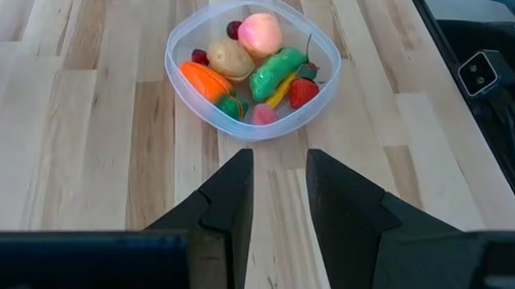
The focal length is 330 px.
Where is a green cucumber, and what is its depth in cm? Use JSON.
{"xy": [274, 74], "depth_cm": 35.3}
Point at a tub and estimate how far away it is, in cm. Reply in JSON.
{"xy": [255, 128], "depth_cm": 32.4}
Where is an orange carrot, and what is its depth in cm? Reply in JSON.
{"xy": [205, 79], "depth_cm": 33.9}
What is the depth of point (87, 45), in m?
0.396
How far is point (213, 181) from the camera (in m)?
0.080
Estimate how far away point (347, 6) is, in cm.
50.0
